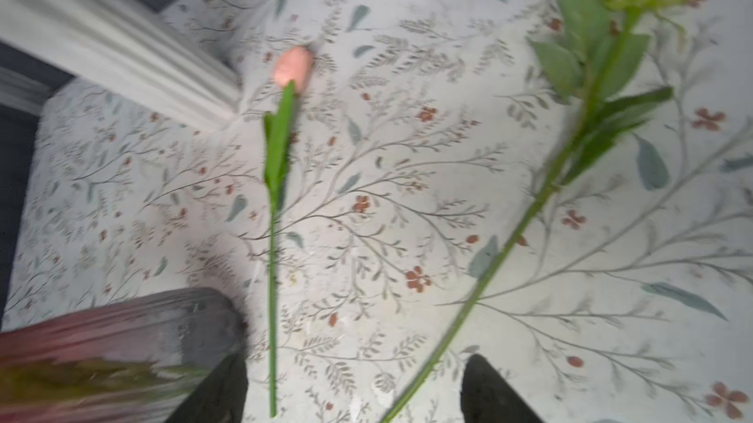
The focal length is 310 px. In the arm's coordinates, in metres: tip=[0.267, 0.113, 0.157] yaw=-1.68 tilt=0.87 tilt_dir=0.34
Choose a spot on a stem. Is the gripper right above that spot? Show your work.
Stem: pixel (555, 168)
Going straight down, the gripper lands at: (448, 327)
Offset right in the picture ≈ 0.081 m
Offset up in the picture ≈ 0.096 m
Picture right, in the arm's axes = (cos(yaw), sin(yaw)) = (cos(-1.68), sin(-1.68)) = (-0.109, -0.994)
Picture up, in the arm's axes = (-sin(yaw), cos(yaw)) = (0.994, -0.109)
Move = offset right * picture right + offset up * picture up = 0.081 * (-0.109, -0.994) + 0.096 * (0.994, -0.109) = (0.087, -0.091) m
Goal = tip + move = (0.267, 0.113) + (0.087, -0.091) = (0.354, 0.022) m
Distance to move = sqrt(0.087^2 + (-0.091)^2) = 0.126 m
Lined up (within 0.02 m)? 0.126 >= 0.02, so no
